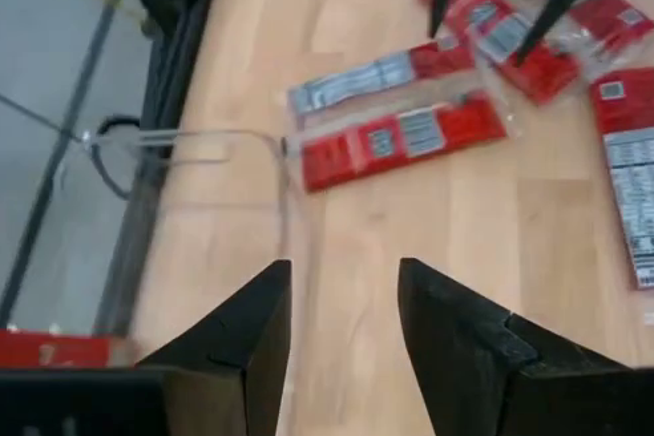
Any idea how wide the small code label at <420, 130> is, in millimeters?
28 millimeters
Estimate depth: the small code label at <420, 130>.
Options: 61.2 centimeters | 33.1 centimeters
33.1 centimeters
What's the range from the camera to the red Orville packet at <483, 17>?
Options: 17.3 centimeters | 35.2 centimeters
35.2 centimeters
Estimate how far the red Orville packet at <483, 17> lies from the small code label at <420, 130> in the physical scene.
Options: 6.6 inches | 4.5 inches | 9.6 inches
4.5 inches
